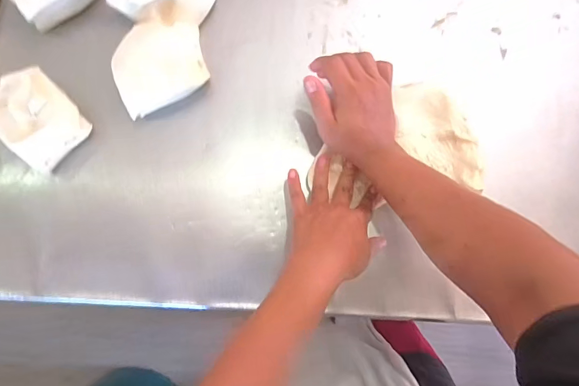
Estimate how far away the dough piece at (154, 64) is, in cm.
45.8
